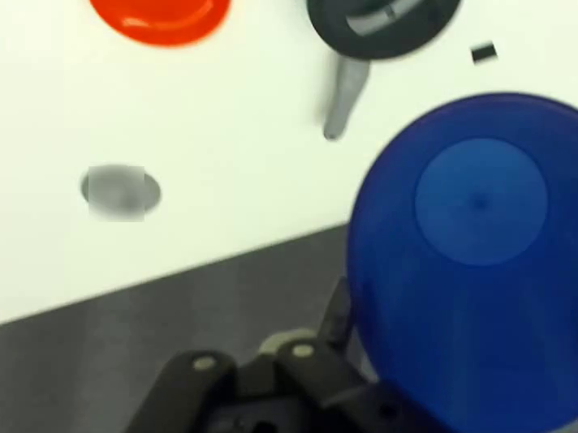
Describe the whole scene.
A robot gripper at the bottom of the view is next to a large blue cup or bowl near the edge of a white surface. A red-orange round object and a dark round object with a grey handle-like part are at the top, with a grey oval patch to the left. A dark grey area lies below the white surface.
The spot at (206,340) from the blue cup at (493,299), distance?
My estimate is 1198 mm.
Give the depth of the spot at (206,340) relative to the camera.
The spot at (206,340) sits about 1296 mm away.
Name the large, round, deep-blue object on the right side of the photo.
A blue cup or bowl
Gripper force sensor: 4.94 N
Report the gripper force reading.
4.94 N
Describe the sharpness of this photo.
Soft and somewhat blurry
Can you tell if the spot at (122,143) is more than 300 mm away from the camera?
Yes.
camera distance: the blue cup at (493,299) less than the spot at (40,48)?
Yes.
